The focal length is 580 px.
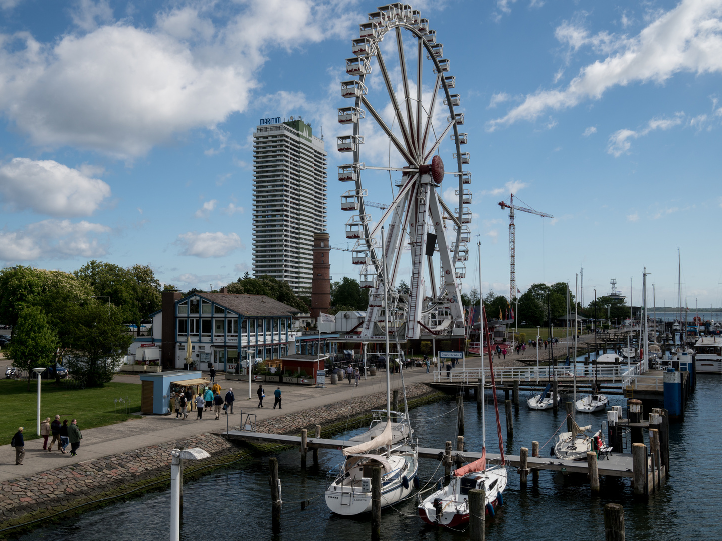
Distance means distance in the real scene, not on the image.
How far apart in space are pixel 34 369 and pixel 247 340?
26.2 m

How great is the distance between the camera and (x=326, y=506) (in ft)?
71.6

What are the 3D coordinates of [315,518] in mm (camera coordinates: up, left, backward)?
(-8779, 1609, -20531)

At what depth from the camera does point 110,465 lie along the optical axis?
21984 millimetres

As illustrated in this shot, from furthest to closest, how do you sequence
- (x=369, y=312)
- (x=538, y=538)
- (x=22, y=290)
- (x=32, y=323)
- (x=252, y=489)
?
1. (x=22, y=290)
2. (x=369, y=312)
3. (x=32, y=323)
4. (x=252, y=489)
5. (x=538, y=538)

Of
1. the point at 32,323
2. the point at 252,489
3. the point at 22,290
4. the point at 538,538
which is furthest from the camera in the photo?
the point at 22,290

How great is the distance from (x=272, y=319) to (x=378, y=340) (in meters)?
9.94

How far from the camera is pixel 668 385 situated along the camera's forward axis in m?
37.7

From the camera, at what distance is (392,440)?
86.6 ft

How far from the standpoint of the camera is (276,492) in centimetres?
2009

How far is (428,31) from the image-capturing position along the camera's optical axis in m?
52.3

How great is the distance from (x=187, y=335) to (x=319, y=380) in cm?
1430

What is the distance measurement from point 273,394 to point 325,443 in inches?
480

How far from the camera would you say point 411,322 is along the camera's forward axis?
51.5 metres

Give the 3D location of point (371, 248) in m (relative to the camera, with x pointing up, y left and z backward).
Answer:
(1.80, -0.88, -47.97)

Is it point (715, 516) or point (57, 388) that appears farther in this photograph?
point (57, 388)

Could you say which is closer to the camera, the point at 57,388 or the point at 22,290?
the point at 57,388

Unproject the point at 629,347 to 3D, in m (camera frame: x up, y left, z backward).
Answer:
(-9.42, -32.93, -71.92)

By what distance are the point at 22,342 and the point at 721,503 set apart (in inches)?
1524

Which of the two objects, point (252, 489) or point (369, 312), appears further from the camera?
point (369, 312)

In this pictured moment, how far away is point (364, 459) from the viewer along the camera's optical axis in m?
21.3

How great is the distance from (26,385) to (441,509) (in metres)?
31.6

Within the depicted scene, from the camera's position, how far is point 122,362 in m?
42.4
